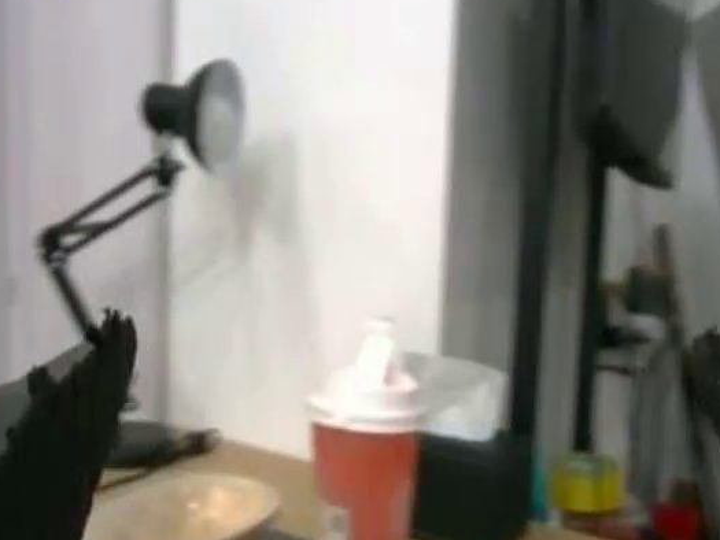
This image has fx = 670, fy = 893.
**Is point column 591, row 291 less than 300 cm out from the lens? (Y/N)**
Y.

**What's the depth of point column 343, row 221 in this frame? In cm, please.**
104.9

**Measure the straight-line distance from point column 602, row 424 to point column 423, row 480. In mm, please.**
1292

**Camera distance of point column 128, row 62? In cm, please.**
124.5

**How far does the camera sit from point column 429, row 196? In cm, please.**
97.5

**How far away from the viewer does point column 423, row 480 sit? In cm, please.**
77.3

